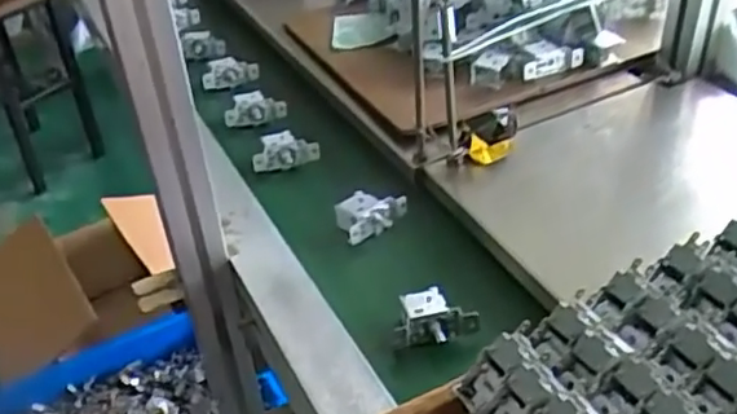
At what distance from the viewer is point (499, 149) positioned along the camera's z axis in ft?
2.427

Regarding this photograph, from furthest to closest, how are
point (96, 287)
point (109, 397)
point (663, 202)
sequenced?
1. point (96, 287)
2. point (109, 397)
3. point (663, 202)

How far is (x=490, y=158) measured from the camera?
0.740m

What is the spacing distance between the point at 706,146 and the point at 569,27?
0.693 ft

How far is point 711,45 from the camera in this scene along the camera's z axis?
843 mm

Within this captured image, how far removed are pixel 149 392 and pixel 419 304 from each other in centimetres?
77.2

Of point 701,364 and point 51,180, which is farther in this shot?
point 51,180

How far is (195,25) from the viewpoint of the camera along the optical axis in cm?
106.2

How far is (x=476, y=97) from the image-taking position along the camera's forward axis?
0.814 metres

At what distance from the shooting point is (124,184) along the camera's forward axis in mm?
1940

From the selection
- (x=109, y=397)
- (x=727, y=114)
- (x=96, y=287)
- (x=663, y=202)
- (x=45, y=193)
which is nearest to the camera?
(x=663, y=202)

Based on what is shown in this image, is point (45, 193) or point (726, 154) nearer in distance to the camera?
point (726, 154)

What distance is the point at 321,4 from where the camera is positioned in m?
1.131

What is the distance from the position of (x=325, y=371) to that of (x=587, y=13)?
1.698 feet

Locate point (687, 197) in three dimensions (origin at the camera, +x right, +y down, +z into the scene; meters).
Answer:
(0.270, -0.008, 0.670)

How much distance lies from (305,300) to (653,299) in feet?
0.921

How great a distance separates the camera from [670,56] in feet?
2.822

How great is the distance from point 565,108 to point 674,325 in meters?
0.401

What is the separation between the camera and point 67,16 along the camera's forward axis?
239.2cm

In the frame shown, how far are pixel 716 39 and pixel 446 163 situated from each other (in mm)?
343

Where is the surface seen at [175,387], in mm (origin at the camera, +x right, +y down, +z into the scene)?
(-300, 280, 1223)

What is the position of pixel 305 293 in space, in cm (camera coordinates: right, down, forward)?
(-5.1, 7.0, 64.4)
